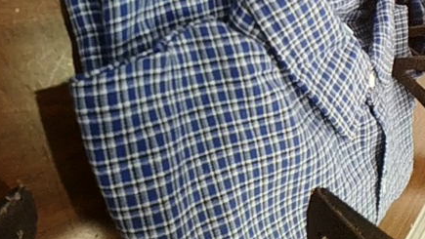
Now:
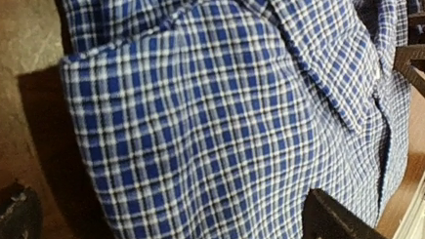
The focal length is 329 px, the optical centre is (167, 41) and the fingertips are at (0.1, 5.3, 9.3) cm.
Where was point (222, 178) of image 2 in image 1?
[213, 178]
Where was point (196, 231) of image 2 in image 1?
[188, 224]
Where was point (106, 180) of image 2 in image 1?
[108, 178]
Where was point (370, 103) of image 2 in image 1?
[364, 111]
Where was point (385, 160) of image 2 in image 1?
[382, 164]
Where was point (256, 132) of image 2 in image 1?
[244, 138]
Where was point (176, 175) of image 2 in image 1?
[168, 174]
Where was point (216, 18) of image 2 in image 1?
[205, 38]
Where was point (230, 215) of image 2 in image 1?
[220, 211]
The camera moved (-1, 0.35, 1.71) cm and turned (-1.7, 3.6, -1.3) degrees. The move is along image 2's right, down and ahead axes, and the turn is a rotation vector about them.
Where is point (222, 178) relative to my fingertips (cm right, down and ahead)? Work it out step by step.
Same point in image 1: (213, 178)
Lens distortion: noticeable, but triangulation still works here
With the camera's turn undone = (213, 178) rotated by (1.7, -3.6, 1.3) degrees = (189, 167)
Shift in x = 189 - 222 = -33 px
Pixels from centre = 189 - 167 = 22 px
Depth = (focal length * move right - pixels from centre * move ahead) / shift = (329 * (-1) - 22 * 1.71) / (-33) = (-329 - 37.62) / (-33) = -366.62 / (-33) = 11.1 cm
Right of the camera ~ 2.0 cm
Down from the camera ~ 5.0 cm
From the fingertips = (right, down, depth) - fingertips = (2.0, 5.0, 11.1) - (0.1, 5.3, 9.3) = (1.9, -0.3, 1.8) cm
Between the fingers? no
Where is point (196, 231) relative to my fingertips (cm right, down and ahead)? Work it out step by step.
Same point in image 1: (188, 224)
Lens distortion: noticeable, but triangulation still works here
With the camera's turn undone = (188, 224) rotated by (1.7, -3.6, 1.3) degrees = (163, 211)
Shift in x = 163 - 196 = -33 px
Pixels from centre = 163 - 167 = -4 px
Depth = (focal length * move right - pixels from centre * move ahead) / shift = (329 * (-1) - (-4) * 1.71) / (-33) = (-329 - (-6.84)) / (-33) = -322.16 / (-33) = 9.8 cm
Right of the camera ~ 1.0 cm
Down from the camera ~ 6.4 cm
From the fingertips = (right, down, depth) - fingertips = (1.0, 6.4, 9.8) - (0.1, 5.3, 9.3) = (0.9, 1.1, 0.5) cm
Between the fingers? maybe
